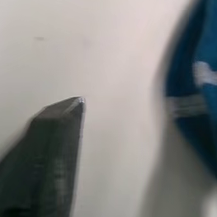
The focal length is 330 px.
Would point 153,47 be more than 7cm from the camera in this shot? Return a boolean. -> True
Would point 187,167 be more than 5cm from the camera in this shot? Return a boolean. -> True
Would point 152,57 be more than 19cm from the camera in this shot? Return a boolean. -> False
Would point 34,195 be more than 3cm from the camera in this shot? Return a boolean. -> True
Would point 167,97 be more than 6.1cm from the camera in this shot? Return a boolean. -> True
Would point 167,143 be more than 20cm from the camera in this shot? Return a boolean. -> False
